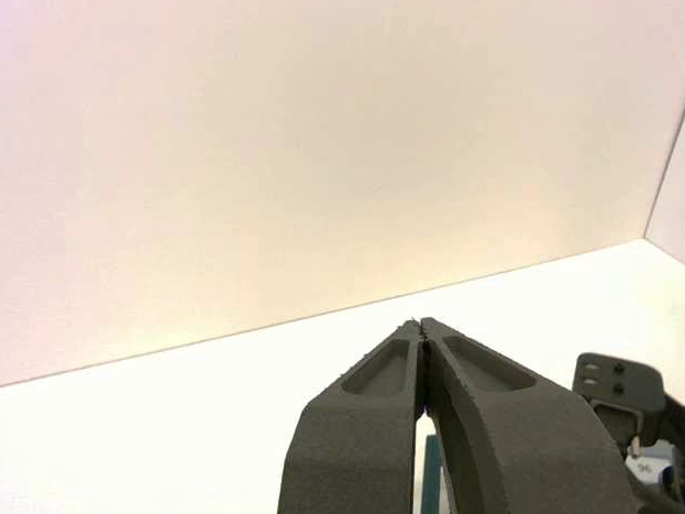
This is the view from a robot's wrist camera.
nearest to cam (the spot at [209, 482]|the spot at [390, 297]) = the spot at [209, 482]
the spot at [496, 328] depth estimate = 68.2cm
distance between the spot at [201, 28] and the spot at [496, 328] = 53.3cm
